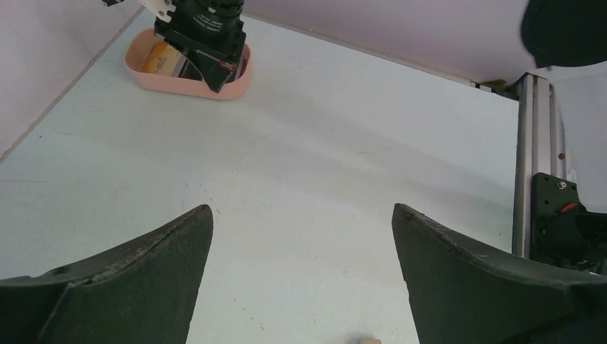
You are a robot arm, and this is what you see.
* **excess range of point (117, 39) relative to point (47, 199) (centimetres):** 13
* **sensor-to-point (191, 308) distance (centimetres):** 12
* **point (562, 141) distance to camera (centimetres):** 50
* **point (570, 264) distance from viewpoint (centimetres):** 40
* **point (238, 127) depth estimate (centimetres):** 47
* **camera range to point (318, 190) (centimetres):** 44
